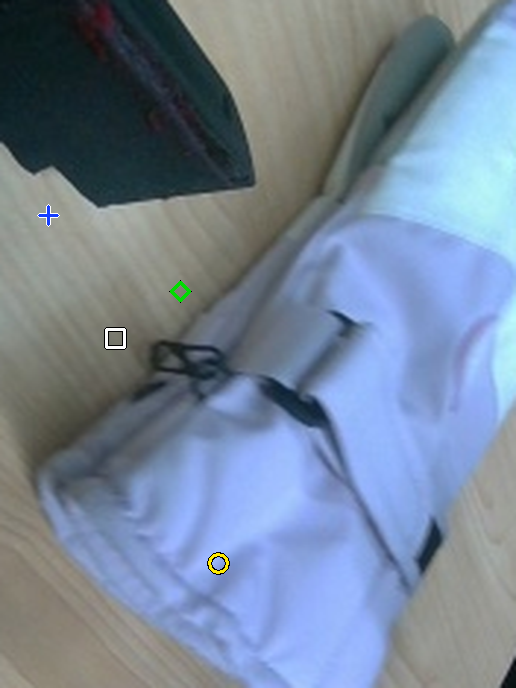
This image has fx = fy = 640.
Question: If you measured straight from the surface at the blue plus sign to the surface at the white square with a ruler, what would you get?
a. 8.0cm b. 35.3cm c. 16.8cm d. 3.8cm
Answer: d. 3.8cm

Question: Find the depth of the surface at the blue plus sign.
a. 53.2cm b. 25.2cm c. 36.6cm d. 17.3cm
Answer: d. 17.3cm

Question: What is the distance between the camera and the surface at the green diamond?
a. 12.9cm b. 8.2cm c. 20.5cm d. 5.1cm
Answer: c. 20.5cm

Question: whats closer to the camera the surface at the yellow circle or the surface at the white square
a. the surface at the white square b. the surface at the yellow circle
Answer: b. the surface at the yellow circle

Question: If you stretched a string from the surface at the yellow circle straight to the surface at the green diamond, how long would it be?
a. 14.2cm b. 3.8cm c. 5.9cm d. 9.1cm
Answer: d. 9.1cm

